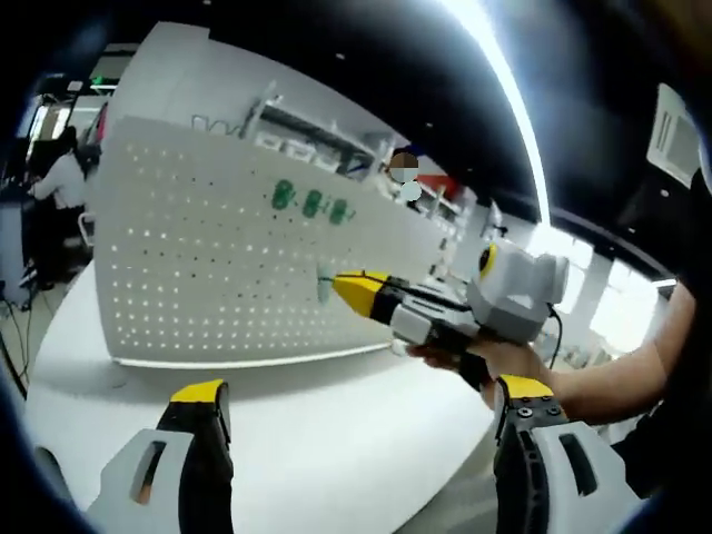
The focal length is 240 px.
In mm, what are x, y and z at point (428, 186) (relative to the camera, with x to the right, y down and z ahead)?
(1239, -1535, 3924)

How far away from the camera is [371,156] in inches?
107.12

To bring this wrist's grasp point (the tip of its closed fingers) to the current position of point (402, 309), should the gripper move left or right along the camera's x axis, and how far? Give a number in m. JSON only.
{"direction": "right", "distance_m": 0.034}

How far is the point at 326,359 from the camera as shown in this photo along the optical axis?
1.671 feet

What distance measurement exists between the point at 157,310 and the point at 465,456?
0.585m

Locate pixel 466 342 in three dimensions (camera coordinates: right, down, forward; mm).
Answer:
(82, 54, 163)

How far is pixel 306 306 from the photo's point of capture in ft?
1.386

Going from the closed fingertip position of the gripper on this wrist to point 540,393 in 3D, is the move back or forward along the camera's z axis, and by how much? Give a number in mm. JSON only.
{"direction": "back", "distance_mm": 53}

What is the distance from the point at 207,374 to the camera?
0.321 meters

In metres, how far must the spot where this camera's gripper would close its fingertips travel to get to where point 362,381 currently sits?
0.403

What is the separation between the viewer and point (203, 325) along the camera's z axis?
307mm

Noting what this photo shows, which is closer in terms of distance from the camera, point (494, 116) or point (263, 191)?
point (263, 191)

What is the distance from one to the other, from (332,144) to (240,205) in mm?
2780

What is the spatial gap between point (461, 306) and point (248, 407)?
1.122 ft

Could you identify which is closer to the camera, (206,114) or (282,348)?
(282,348)

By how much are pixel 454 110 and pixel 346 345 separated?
3.279 metres

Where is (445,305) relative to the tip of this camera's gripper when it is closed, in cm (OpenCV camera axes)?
(7.9, -2.1, 7.5)

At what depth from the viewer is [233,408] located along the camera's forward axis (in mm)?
285

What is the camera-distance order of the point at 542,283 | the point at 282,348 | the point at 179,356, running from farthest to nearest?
the point at 282,348, the point at 179,356, the point at 542,283

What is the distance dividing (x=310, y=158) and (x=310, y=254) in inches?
83.19

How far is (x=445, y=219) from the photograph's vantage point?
4.082 metres

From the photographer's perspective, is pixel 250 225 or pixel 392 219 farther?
pixel 392 219

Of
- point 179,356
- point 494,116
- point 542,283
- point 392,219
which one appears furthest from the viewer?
point 494,116

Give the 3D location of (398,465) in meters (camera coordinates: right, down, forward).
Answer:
(0.063, 0.312, 0.283)

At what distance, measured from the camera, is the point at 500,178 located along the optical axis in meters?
3.765

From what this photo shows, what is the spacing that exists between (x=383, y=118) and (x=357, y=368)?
3638 millimetres

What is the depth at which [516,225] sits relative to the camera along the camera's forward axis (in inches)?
185.58
